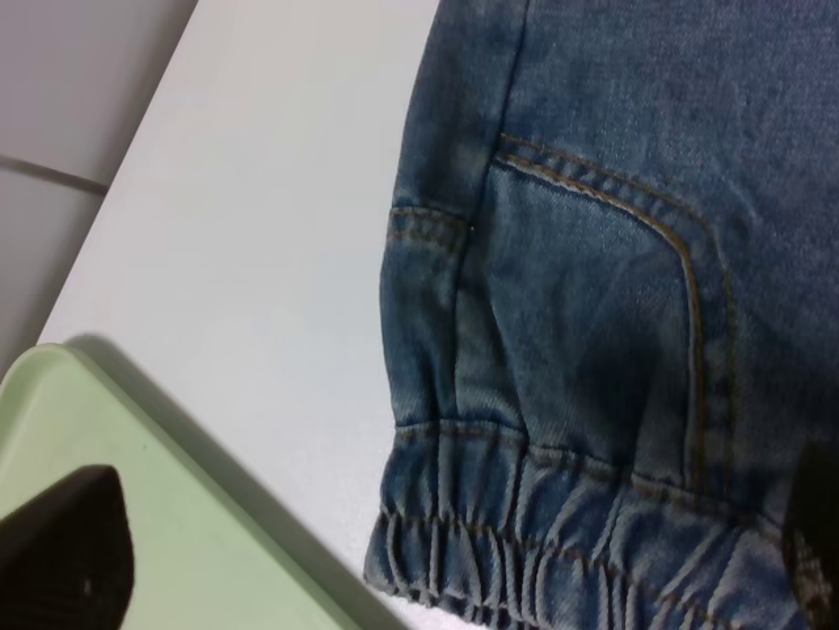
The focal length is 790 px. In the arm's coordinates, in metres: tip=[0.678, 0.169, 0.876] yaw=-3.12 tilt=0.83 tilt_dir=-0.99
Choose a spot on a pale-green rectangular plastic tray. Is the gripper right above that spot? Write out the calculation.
Pale-green rectangular plastic tray: at (211, 570)
Where the gripper would land: (577, 519)
Error right in the image ≈ -0.129 m
Error up in the image ≈ -0.013 m
Image right, in the arm's axes = (cos(yaw), sin(yaw)) = (cos(-3.12), sin(-3.12)) = (-1.000, -0.022)
Image up, in the arm's axes = (-sin(yaw), cos(yaw)) = (0.022, -1.000)
Move = error right × image right + error up × image up = -0.129 × (-1.000, -0.022) + (-0.013) × (0.022, -1.000) = (0.129, 0.016) m
Target = tip + move = (0.678, 0.169) + (0.129, 0.016) = (0.807, 0.185) m
Distance to move = √(0.129² + 0.016²) = 0.130 m
Lined up (within 0.02 m)? 0.130 ≥ 0.02, so no
